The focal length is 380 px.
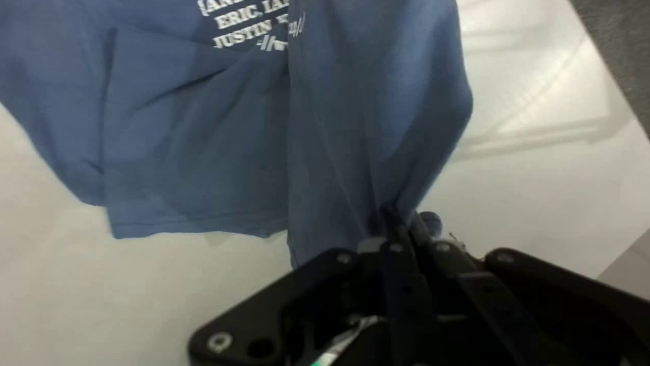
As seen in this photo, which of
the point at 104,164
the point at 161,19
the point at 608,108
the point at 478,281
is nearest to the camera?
the point at 478,281

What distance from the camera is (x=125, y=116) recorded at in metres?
0.326

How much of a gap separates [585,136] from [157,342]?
0.588 metres

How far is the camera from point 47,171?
33.6 centimetres

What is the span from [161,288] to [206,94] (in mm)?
228

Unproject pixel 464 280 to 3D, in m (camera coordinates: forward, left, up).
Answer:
(0.101, -0.038, -0.026)

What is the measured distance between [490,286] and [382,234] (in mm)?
58

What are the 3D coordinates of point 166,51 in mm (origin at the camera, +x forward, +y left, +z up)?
(308, 130, 108)

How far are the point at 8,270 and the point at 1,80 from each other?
18.6 cm

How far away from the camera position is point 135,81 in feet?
1.028

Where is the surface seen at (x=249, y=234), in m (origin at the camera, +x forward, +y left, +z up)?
(0.399, 0.080, -0.054)

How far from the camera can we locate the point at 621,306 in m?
0.097

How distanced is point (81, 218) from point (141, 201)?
6.0 cm

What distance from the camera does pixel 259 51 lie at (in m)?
0.323

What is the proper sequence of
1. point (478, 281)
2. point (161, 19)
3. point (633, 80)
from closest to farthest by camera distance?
point (478, 281) < point (161, 19) < point (633, 80)

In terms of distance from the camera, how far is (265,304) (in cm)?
9.9

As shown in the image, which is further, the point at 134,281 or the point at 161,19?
the point at 134,281

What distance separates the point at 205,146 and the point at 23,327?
0.277m

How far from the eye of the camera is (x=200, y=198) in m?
0.359

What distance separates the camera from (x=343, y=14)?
168mm

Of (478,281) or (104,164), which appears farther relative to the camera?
(104,164)

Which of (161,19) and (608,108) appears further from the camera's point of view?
(608,108)

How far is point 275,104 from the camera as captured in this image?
0.352 meters
